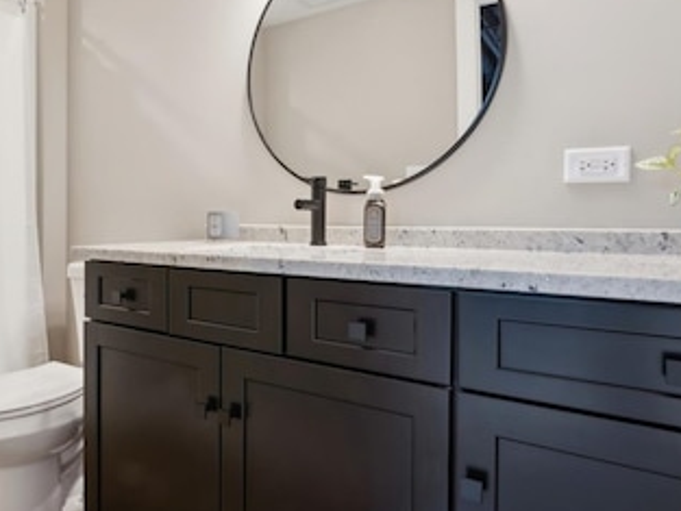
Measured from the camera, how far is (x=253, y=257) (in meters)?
1.16

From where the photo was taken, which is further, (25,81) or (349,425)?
(25,81)

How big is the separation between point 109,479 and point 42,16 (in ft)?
6.52

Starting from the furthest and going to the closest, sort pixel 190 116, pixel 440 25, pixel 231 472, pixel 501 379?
pixel 190 116 > pixel 440 25 > pixel 231 472 > pixel 501 379

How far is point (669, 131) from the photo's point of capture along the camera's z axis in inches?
52.8

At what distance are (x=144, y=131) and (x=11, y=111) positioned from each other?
628 mm

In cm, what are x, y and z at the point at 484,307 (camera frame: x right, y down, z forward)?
(23, 8, 98)

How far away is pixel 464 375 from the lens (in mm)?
999

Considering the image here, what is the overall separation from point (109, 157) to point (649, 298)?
1999 millimetres

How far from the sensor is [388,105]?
5.31ft

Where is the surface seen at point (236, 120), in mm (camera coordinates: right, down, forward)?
(-387, -491, 1854)

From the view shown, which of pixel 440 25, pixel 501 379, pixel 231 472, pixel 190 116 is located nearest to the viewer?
pixel 501 379

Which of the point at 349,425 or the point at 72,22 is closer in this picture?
the point at 349,425

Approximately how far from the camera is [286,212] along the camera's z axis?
1796mm

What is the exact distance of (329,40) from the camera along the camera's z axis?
1.68 meters

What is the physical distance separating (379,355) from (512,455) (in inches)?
10.2

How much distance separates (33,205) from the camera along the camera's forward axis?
2.20m

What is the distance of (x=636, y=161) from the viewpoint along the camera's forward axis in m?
1.37

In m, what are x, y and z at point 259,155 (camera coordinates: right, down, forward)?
(-0.29, -0.35, 1.82)

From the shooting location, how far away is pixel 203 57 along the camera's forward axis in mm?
1896

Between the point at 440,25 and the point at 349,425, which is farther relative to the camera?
the point at 440,25

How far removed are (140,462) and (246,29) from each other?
1418 mm

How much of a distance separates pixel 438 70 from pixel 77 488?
5.96 ft
